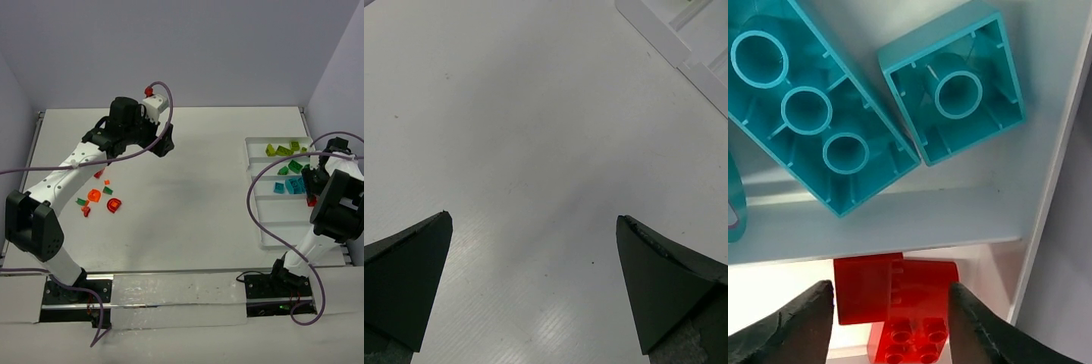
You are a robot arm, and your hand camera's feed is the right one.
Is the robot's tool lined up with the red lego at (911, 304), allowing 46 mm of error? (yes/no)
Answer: Yes.
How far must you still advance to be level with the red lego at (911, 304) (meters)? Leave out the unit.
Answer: 0.005
